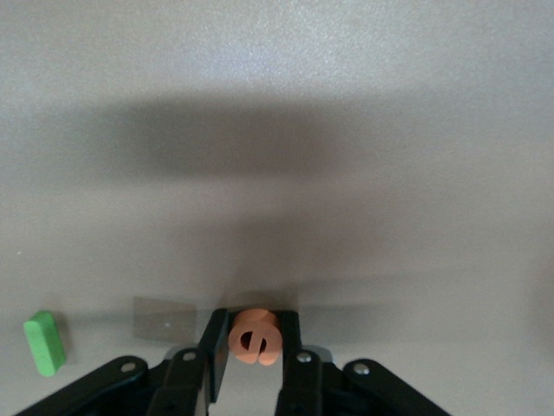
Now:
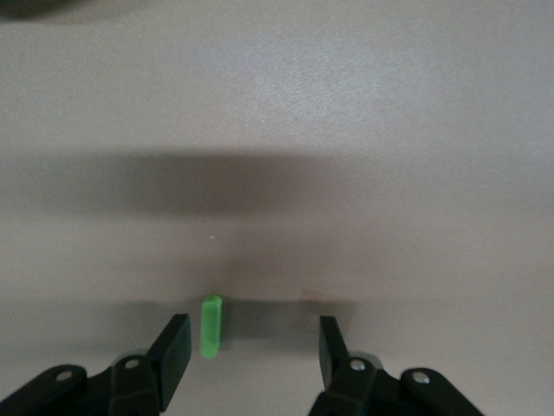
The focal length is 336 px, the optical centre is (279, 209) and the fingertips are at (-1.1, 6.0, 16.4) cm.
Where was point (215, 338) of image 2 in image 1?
[47, 357]
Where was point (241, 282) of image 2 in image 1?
[67, 296]
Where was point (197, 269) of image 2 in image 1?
[16, 288]
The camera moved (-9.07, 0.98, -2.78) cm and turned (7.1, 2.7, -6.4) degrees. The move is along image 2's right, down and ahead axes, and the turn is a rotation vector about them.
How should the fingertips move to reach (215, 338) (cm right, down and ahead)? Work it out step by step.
Match in image 1: (47, 357)
Lens distortion: small
Corrected for the turn = (47, 357) rotated by (-7.1, -2.7, 6.4) degrees = (-12, 385)
Disparity in x = -12 - 215 = -227 px
Pixels from centre = -12 - 279 = -291 px
Depth = (focal length × move right - pixels from centre × move ahead) / disparity = (336 × (-9.07) - (-291) × (-2.78)) / (-227) = (-3047.52 - 808.98) / (-227) = -3856.5 / (-227) = 17.0 cm
Right of the camera = (x - centre x) × depth / focal length = (215 - 279) × 17.0 / 336 = -3.2 cm
Down from the camera = (y - centre y) × depth / focal length = (338 - 209) × 17.0 / 336 = 6.5 cm
Offset = (right, down, depth) - fingertips = (-3.2, 6.5, 17.0) - (-1.1, 6.0, 16.4) = (-2.1, 0.5, 0.6) cm
If I closed now, would that point be between the fingertips? maybe
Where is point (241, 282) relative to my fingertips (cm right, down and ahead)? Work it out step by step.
Match in image 1: (67, 296)
Lens distortion: small
Corrected for the turn = (67, 296) rotated by (-7.1, -2.7, 6.4) degrees = (24, 318)
Disparity in x = 24 - 241 = -217 px
Pixels from centre = 24 - 279 = -255 px
Depth = (focal length × move right - pixels from centre × move ahead) / disparity = (336 × (-9.07) - (-255) × (-2.78)) / (-217) = (-3047.52 - 708.9) / (-217) = -3756.42 / (-217) = 17.3 cm
Right of the camera = (x - centre x) × depth / focal length = (241 - 279) × 17.3 / 336 = -2.0 cm
Down from the camera = (y - centre y) × depth / focal length = (282 - 209) × 17.3 / 336 = 3.8 cm
Offset = (right, down, depth) - fingertips = (-2.0, 3.8, 17.3) - (-1.1, 6.0, 16.4) = (-0.9, -2.2, 0.9) cm
If I closed now, would that point be between the fingertips? no
